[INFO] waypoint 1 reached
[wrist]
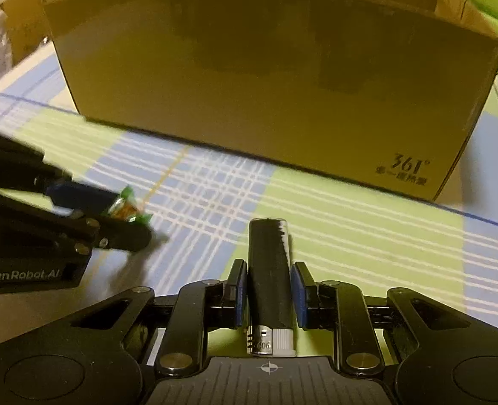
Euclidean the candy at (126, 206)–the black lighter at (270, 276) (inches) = 4.0
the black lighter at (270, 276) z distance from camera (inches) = 5.5
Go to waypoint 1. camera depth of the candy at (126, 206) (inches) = 7.3
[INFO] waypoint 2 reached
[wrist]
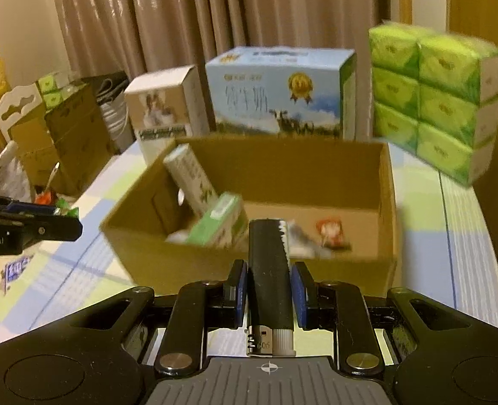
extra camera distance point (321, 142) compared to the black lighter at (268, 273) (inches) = 12.0
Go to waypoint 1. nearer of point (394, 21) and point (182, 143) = point (394, 21)
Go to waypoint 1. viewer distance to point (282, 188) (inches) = 8.7
